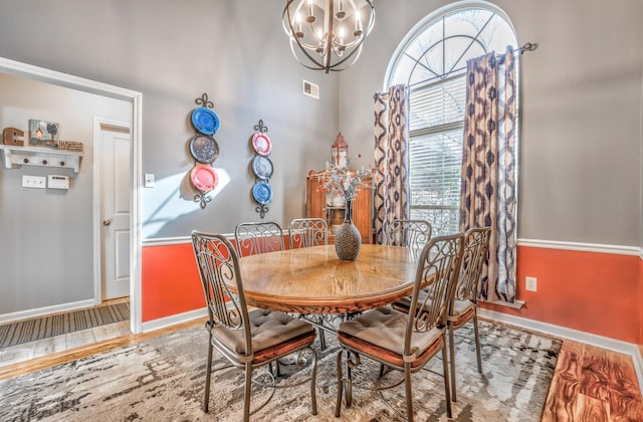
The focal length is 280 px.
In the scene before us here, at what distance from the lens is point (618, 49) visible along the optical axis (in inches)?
85.2

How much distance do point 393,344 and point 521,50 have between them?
9.28ft

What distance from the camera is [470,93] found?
282 cm

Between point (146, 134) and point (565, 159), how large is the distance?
3612 mm

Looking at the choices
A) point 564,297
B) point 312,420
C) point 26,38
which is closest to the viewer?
point 312,420

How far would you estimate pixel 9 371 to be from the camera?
1.91 meters

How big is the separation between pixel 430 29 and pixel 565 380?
3602mm

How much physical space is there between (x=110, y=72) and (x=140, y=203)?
1.10m

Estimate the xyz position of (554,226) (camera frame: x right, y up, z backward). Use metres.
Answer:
(2.00, -0.13, -2.46)

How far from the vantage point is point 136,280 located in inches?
99.2

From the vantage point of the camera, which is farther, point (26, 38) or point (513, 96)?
point (513, 96)

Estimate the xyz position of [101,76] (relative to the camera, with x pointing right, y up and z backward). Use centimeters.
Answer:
(-178, 109, -231)

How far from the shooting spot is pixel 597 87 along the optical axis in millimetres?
2242

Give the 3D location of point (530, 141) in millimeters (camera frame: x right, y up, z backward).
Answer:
(1881, 627, -2559)

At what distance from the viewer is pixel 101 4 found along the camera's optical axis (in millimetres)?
2312

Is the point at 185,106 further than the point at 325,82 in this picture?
No

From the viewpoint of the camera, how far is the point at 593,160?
2260mm

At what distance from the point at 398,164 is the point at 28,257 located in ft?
13.1

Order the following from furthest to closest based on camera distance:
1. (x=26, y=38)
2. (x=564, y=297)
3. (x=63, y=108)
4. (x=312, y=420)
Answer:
1. (x=63, y=108)
2. (x=564, y=297)
3. (x=26, y=38)
4. (x=312, y=420)

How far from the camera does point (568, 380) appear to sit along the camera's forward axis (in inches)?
71.1

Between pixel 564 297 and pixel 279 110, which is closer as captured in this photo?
pixel 564 297

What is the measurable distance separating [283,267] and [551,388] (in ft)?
5.81

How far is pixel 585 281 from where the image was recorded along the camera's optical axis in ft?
7.59
